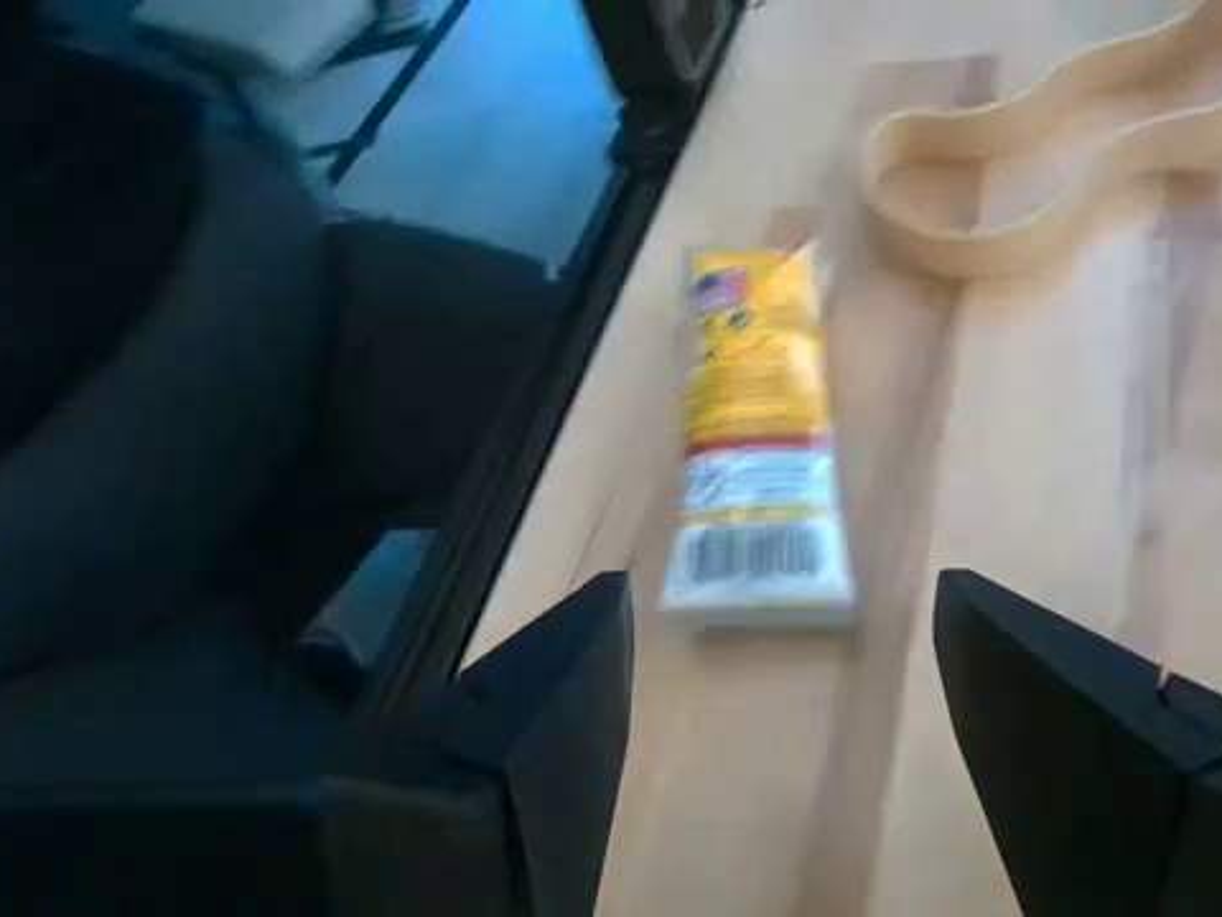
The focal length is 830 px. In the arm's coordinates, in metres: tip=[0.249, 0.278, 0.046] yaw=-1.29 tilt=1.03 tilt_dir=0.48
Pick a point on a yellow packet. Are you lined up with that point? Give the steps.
Yellow packet: pixel (759, 571)
Where the gripper would land, going straight down: (871, 724)
Gap right in the image ≈ -0.015 m
Gap up in the image ≈ 0.024 m
Image right, in the arm's axes = (cos(yaw), sin(yaw)) = (cos(-1.29), sin(-1.29)) = (0.277, -0.961)
Image up, in the arm's axes = (-sin(yaw), cos(yaw)) = (0.961, 0.277)
Move = gap right × image right + gap up × image up = -0.015 × (0.277, -0.961) + 0.024 × (0.961, 0.277) = (0.019, 0.021) m
Goal = tip + move = (0.249, 0.278) + (0.019, 0.021) = (0.268, 0.299) m
Length of the move = √(0.019² + 0.021²) = 0.028 m
Lined up (within 0.02 m)? 0.028 ≥ 0.02, so no
